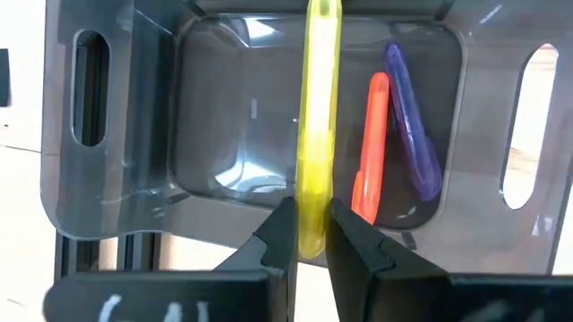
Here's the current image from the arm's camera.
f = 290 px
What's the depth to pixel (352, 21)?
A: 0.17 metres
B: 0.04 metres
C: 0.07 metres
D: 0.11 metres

A: 0.17 metres

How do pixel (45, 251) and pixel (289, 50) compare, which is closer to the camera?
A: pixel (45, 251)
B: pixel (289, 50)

B: pixel (289, 50)

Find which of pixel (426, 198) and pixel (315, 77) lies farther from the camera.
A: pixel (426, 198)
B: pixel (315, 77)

A: pixel (426, 198)

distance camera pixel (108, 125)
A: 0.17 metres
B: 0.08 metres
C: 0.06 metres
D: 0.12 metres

A: 0.17 metres

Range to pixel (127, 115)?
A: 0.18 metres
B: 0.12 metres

A: 0.18 metres

